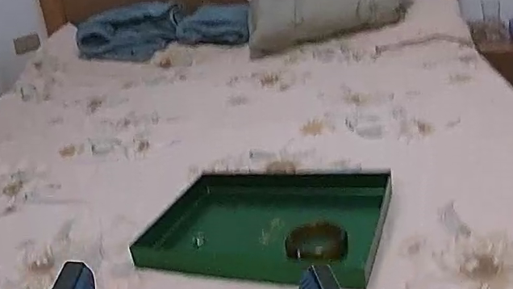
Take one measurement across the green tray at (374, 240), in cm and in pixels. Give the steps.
Physical size ~ 31.7 cm
Edges: (140, 234), (381, 230)
Size in pixels = sqrt((381 - 140)**2 + (234 - 230)**2) = 241 px
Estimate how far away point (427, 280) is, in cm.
46.8
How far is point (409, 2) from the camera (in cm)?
157.0
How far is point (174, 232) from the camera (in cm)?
70.2
